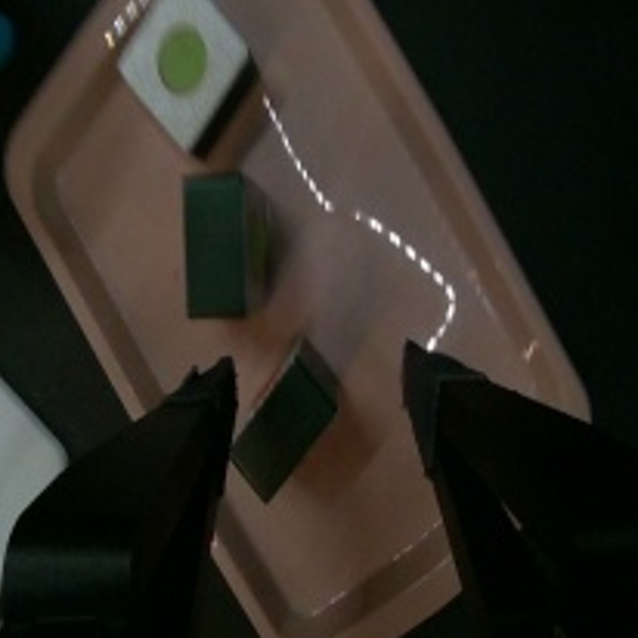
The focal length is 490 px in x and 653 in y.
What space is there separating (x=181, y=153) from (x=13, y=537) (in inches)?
5.70

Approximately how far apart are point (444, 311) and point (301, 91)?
86 mm

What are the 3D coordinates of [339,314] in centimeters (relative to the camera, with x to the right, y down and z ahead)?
(0.8, -0.1, 19.5)

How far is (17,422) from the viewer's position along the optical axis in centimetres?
20.0

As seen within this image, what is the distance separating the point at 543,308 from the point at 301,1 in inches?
5.15

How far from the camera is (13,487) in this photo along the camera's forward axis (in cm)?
20.2

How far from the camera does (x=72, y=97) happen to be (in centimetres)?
18.6

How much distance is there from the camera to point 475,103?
0.623ft

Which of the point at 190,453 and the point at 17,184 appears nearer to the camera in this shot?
the point at 190,453

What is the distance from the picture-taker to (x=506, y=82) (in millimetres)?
189

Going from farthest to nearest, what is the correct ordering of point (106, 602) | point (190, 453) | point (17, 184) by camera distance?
point (17, 184) → point (190, 453) → point (106, 602)

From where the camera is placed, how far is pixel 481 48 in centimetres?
18.9

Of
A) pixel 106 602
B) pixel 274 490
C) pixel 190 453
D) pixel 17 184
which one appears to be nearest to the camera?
pixel 106 602

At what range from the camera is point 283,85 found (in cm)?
19.1

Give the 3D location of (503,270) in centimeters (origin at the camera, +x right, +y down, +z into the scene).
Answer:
(7.0, -1.4, 18.6)

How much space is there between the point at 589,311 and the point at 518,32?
85 millimetres

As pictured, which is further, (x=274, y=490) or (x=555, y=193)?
(x=555, y=193)

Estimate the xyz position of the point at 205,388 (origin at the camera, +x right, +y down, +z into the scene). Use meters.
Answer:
(-0.028, 0.013, 0.119)

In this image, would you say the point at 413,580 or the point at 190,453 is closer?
the point at 190,453

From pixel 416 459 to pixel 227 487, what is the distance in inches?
3.08

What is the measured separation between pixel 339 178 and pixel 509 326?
80 mm

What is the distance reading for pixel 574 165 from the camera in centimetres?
19.0

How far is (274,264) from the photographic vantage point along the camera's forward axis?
0.640 feet
